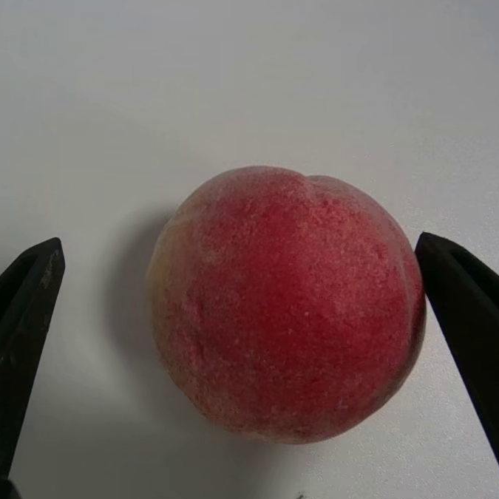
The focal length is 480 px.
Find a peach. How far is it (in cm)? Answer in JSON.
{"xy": [285, 296], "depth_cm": 10.4}
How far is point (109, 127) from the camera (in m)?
0.19
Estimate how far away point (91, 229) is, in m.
0.18
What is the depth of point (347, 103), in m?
0.19
